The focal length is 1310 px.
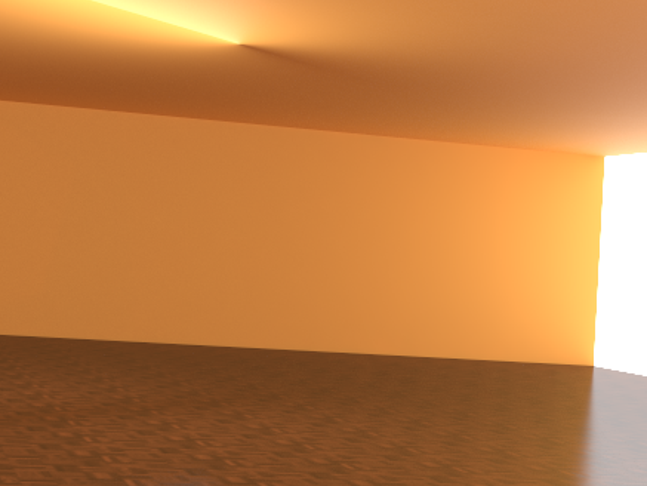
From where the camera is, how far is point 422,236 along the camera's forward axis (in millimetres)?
10541

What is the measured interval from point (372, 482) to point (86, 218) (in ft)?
19.0

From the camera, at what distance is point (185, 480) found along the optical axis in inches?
159

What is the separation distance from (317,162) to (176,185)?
1.14m

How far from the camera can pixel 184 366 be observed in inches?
315

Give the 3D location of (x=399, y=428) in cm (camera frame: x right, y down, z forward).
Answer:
(32, 80, 576)

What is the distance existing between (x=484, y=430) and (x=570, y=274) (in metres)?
5.20

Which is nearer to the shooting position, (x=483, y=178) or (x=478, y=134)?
(x=478, y=134)

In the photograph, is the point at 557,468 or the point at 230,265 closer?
the point at 557,468

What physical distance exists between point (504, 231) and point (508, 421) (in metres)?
4.51

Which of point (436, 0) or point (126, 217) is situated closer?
point (436, 0)

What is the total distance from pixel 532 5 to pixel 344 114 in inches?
162

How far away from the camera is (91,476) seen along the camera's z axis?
13.0ft

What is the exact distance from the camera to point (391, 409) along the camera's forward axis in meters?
6.51

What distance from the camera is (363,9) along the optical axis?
5.27 meters

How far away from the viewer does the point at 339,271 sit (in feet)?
33.8

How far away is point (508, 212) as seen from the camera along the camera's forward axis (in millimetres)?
10787

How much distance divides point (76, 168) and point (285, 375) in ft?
8.88

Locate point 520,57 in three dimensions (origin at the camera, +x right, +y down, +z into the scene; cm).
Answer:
(92, -87, 623)

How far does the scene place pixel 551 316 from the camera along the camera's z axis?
35.8 feet

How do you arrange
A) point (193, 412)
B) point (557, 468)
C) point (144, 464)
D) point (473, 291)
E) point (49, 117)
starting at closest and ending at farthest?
point (144, 464) < point (557, 468) < point (193, 412) < point (49, 117) < point (473, 291)

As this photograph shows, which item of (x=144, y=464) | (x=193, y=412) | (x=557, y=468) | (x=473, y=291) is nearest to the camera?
(x=144, y=464)

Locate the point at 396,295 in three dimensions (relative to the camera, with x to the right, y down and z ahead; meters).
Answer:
(0.56, 0.41, 10.48)
